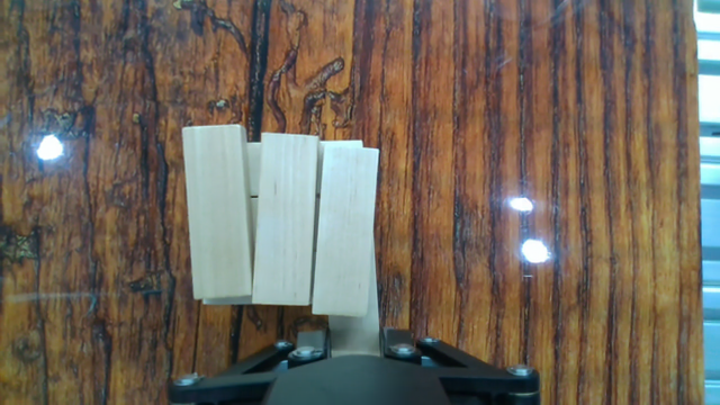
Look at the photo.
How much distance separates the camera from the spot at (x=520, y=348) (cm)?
32.1
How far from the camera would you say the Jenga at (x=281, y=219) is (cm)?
22.4
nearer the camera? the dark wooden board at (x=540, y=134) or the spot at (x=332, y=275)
spot at (x=332, y=275)
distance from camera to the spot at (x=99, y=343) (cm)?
30.7
